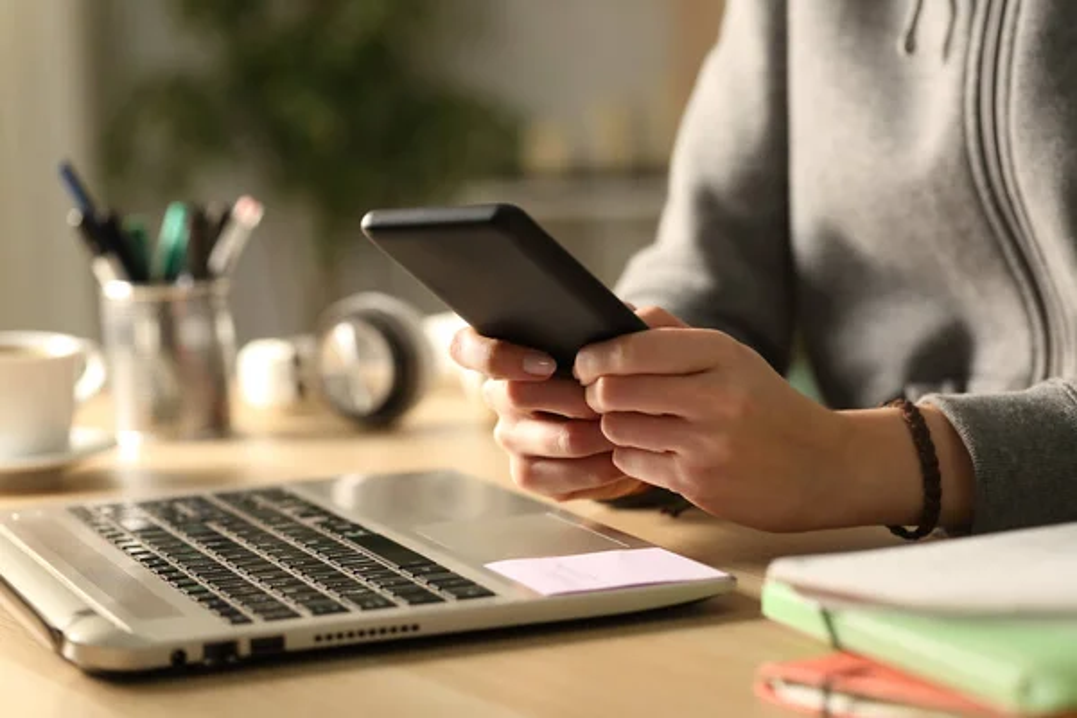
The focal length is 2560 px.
the pink sticky note near 602,571 longest visible dimension:
4 inches
nearer item, the headphone near 345,361 vs the pink sticky note near 602,571:
The pink sticky note
the glass pencil holder near 169,359 breadth:
3 inches
depth to the laptop keyboard near 271,557:
47 inches
the black smartphone near 503,277 distance from lens:
45 inches
dist the laptop keyboard near 271,557 to the pink sticky note near 602,571:
6 inches
